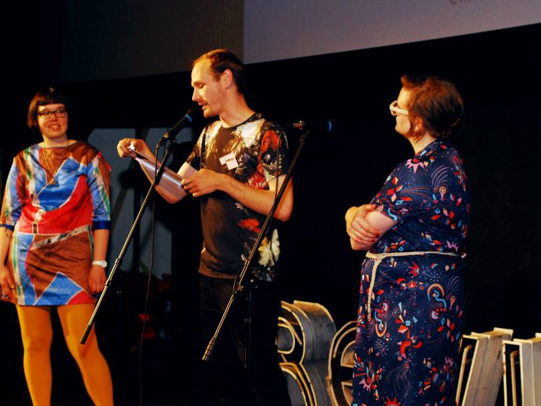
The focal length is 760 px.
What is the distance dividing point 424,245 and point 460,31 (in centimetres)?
109

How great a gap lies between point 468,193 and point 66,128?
182 centimetres

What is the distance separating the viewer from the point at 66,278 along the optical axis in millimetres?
3222

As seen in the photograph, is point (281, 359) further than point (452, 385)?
Yes

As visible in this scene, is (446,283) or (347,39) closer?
(446,283)

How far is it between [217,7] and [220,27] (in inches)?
4.7

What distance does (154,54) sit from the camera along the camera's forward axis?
428 centimetres

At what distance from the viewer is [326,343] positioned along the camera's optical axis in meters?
3.84

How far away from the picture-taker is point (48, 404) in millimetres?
3273

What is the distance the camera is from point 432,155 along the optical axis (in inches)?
92.7

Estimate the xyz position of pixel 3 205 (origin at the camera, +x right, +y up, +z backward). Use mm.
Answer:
(-1182, -10, -3342)

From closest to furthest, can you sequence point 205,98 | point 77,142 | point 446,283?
point 446,283 < point 205,98 < point 77,142

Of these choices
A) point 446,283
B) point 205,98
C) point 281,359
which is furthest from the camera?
point 281,359

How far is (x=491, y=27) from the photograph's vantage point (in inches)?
115

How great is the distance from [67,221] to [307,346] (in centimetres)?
134

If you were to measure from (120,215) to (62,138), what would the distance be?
74.2 inches

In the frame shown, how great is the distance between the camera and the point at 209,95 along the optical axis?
2.80 m

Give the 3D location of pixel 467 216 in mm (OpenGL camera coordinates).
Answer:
(619, -43, -2396)

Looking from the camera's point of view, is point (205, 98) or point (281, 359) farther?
point (281, 359)

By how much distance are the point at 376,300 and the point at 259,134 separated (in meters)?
0.76

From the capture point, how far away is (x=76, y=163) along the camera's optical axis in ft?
10.7

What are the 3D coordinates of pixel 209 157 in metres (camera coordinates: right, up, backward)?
(-0.23, 0.17, -2.85)

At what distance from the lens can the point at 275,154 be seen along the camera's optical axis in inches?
108
